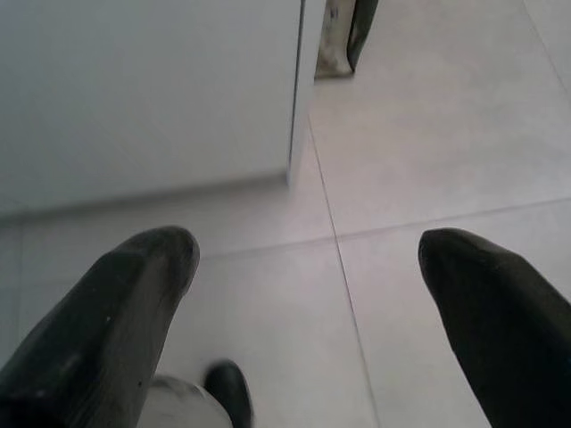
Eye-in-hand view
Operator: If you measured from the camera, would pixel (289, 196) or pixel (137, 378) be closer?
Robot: The closer one is pixel (137, 378).
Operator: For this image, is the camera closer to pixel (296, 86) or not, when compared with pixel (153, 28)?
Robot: no
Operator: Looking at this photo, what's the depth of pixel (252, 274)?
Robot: Looks like 25 in.
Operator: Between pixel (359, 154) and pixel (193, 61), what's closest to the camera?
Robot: Pixel (193, 61), it seems.
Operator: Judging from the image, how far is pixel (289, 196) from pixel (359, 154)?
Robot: Roughly 6 in in a straight line.
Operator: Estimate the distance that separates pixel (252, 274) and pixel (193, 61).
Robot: My estimate is 15 in.
